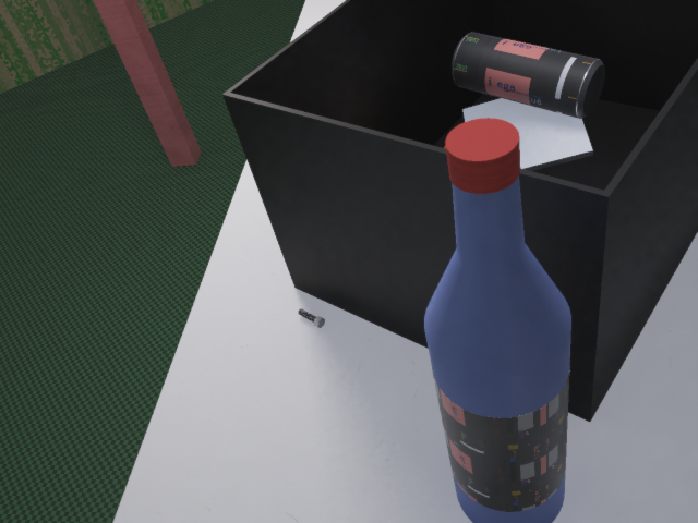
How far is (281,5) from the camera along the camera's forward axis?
2.73 m

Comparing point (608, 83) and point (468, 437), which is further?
point (608, 83)

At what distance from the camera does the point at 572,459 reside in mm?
492

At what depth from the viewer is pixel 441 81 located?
29.79 inches

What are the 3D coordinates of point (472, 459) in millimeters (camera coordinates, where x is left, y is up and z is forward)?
(-73, -117, 402)

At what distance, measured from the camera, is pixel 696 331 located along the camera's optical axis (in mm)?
546

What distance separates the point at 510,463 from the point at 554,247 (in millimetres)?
129

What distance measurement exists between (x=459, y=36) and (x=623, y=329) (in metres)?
0.41

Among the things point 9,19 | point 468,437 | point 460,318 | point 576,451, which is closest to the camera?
point 460,318

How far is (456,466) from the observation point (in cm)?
43.3

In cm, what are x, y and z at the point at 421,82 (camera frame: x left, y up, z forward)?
(-7.7, 19.1, 72.6)

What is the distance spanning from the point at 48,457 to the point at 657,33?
1.31 metres

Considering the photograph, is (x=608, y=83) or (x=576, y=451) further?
(x=608, y=83)

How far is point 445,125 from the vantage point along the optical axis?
0.80 m

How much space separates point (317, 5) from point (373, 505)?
87.7cm

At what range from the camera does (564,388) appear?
36.7cm

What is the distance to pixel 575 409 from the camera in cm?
51.0
